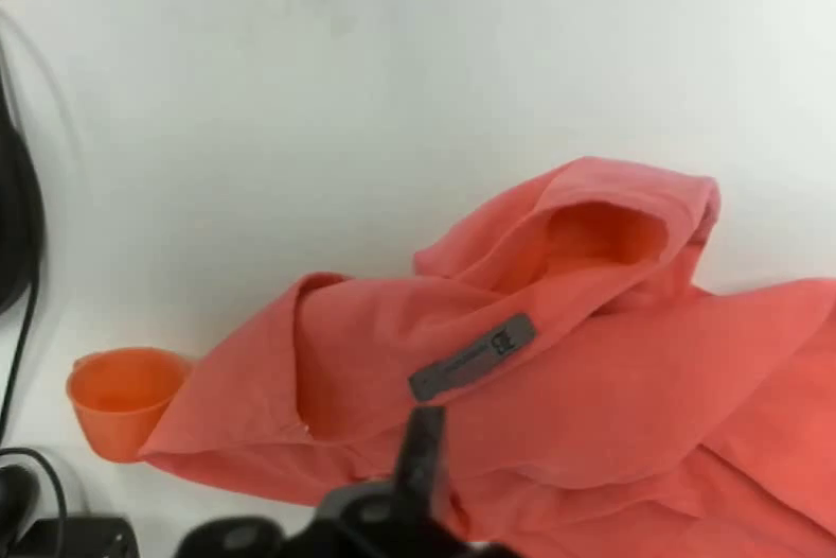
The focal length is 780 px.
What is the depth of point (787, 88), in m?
0.350
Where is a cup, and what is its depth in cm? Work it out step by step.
Position in the image: (110, 432)
Edges: (89, 444), (143, 348)
Apparent span = √((143 - 89)² + (444 - 348)²) = 110 px
Real span ≈ 5.8 cm
Distance from the camera = focal length × real span / apparent span = 780 × 5.8 / 110 = 41.1 cm
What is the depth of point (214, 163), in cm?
39.8
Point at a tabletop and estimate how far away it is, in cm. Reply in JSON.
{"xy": [246, 159], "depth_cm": 39.4}
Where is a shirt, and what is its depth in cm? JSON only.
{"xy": [700, 371], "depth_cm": 35.3}
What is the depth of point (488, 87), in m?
0.366
